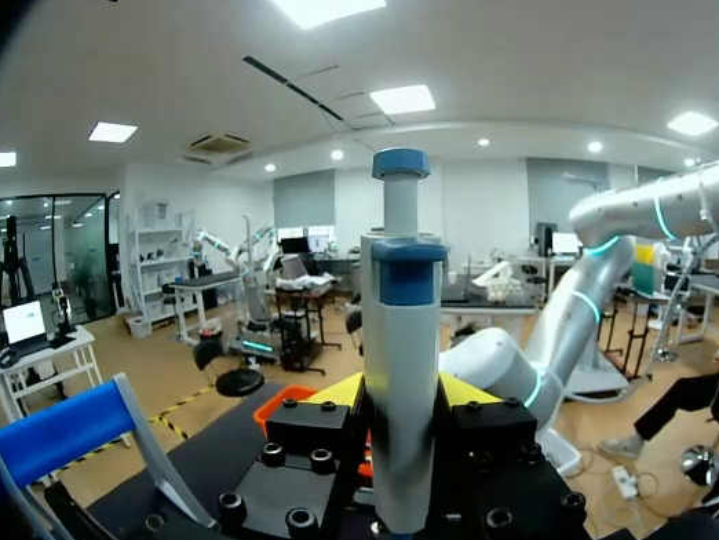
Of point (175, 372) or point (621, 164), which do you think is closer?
point (175, 372)

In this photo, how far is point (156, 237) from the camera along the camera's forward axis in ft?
12.84

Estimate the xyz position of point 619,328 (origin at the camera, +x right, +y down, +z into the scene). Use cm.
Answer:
(320.0, 76.7, 253.3)

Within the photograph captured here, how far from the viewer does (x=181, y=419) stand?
5.341 ft

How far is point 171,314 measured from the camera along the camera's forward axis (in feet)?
12.90

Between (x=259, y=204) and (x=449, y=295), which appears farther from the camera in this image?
(x=259, y=204)

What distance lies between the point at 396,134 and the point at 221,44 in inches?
105.62

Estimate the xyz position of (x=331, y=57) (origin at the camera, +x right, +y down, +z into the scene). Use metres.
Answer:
(-0.288, -1.697, 1.893)

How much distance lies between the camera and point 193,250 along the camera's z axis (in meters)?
2.65

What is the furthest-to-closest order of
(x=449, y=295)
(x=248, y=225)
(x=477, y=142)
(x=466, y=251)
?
(x=466, y=251), (x=477, y=142), (x=248, y=225), (x=449, y=295)

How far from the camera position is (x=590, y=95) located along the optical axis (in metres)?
1.86

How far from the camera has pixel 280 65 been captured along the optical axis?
1937 millimetres

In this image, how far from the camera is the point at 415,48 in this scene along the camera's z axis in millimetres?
1767

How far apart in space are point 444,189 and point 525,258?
1875 millimetres

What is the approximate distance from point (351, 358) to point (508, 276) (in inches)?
64.57

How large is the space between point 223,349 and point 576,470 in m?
3.27

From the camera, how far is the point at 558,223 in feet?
14.15

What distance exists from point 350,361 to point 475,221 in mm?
3449

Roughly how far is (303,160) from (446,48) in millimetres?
3512

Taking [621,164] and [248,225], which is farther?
[621,164]

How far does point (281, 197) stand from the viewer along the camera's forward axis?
6.06 meters

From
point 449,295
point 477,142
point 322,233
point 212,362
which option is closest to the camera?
point 449,295

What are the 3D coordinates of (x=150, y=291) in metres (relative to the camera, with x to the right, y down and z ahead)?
(-3.219, 0.329, 3.639)
